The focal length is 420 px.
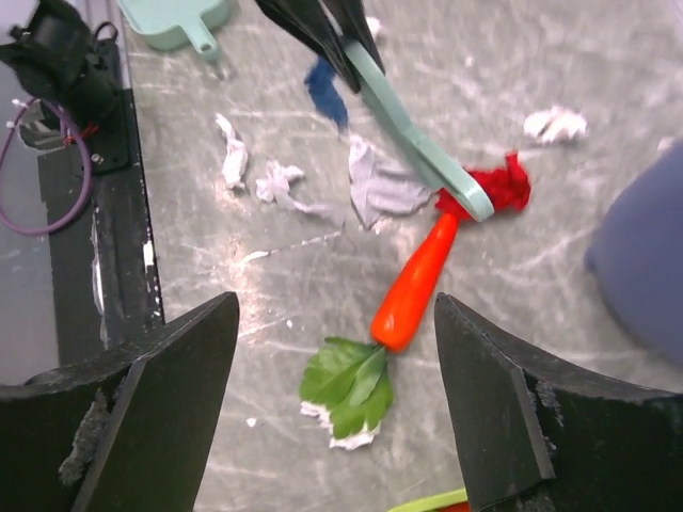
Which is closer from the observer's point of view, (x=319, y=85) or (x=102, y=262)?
(x=102, y=262)

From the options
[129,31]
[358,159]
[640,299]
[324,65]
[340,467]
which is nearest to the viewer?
[640,299]

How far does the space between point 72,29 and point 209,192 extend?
0.21 metres

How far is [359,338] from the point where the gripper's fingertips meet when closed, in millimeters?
306

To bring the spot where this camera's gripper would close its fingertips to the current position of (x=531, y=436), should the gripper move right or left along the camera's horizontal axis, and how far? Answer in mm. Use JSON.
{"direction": "right", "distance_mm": 35}

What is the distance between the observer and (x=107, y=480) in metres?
0.07

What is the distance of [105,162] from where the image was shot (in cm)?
51.2

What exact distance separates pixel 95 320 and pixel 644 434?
1.721ft

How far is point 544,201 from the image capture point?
47.9 cm

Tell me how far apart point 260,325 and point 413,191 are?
0.23 m

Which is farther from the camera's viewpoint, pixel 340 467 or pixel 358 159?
pixel 358 159

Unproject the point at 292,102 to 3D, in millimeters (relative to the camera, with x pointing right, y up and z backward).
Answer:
(-72, 191, -532)

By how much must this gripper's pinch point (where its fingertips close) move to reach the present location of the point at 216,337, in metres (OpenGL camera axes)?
(-0.035, -0.007, 0.024)

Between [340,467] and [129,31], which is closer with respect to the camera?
[340,467]

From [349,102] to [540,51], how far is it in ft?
0.84

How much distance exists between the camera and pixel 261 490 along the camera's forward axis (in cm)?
41.0

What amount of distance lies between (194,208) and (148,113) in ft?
0.50

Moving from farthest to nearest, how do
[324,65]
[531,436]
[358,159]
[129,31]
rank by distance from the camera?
[129,31], [324,65], [358,159], [531,436]

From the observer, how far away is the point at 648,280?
348 mm

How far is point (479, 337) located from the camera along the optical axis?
99 mm

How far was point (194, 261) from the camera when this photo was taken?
47.9cm

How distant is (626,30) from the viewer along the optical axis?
53.8 centimetres

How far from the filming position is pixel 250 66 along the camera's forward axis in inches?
21.67

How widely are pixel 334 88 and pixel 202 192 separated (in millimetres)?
212

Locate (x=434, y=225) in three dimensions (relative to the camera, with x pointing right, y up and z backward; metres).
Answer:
(0.094, 0.031, -0.463)

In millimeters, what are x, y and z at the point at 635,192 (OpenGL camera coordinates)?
(268, 57, -390)

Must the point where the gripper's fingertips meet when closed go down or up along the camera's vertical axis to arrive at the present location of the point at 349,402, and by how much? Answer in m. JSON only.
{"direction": "down", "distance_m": 0.121}
